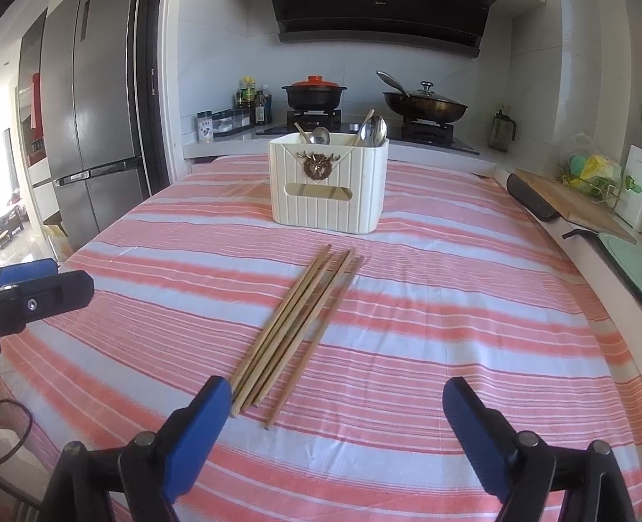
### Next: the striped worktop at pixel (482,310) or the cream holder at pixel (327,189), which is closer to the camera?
the striped worktop

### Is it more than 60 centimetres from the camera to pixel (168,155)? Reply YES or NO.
YES

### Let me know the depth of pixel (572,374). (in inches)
approx. 7.3 inches

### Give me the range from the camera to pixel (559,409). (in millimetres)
approx. 158 millimetres

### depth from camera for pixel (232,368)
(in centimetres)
approx. 21.4 centimetres

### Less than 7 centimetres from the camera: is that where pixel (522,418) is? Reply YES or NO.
NO

